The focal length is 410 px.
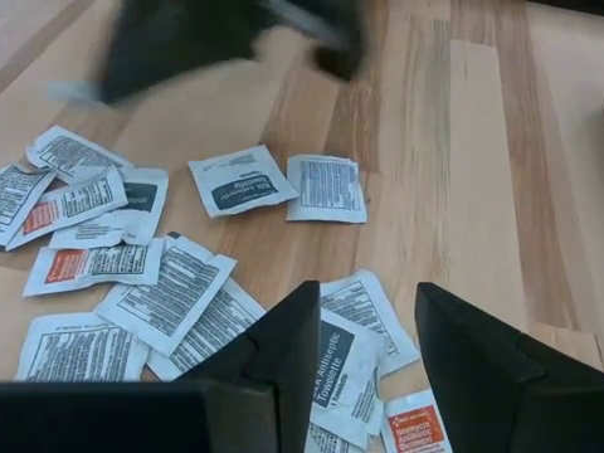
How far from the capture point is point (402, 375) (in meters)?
0.193

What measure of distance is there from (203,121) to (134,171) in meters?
0.062

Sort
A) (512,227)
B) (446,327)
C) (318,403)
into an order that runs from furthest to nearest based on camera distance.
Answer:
(512,227)
(318,403)
(446,327)

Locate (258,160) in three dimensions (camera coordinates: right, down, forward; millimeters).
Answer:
(-27, -43, 265)

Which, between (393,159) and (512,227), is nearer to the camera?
(512,227)

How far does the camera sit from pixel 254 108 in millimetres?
296

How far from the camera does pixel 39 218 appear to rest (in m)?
0.230

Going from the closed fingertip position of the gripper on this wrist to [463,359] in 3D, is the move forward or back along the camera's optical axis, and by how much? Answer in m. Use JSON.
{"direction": "back", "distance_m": 0.034}

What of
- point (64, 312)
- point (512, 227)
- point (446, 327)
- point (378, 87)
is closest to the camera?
point (446, 327)

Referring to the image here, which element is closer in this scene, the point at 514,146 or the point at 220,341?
the point at 220,341

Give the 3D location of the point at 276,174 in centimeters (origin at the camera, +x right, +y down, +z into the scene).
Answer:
(-1.6, -3.3, 25.9)

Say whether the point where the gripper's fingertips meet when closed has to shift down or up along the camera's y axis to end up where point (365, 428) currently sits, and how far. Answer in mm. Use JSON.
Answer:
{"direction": "down", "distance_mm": 70}

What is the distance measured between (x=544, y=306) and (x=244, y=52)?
0.707 feet

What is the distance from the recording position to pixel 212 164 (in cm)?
26.1

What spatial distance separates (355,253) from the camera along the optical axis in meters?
0.232

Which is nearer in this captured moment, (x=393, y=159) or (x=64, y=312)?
(x=64, y=312)

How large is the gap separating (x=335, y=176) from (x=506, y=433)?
210 millimetres

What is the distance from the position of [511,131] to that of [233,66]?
0.222m

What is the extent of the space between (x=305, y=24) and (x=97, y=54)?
0.711ft

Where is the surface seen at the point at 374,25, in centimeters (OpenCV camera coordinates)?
(6.7, -18.5, 37.1)

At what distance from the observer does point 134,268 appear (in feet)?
0.692

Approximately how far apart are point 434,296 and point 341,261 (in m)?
0.137

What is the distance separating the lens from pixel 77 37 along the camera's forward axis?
12.99 inches

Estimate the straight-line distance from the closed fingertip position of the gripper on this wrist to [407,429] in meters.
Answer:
0.106

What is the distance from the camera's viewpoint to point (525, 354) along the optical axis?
6.3cm

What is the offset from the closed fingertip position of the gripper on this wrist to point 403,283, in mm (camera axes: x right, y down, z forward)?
(38, 13, 114)

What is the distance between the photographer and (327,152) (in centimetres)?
27.6
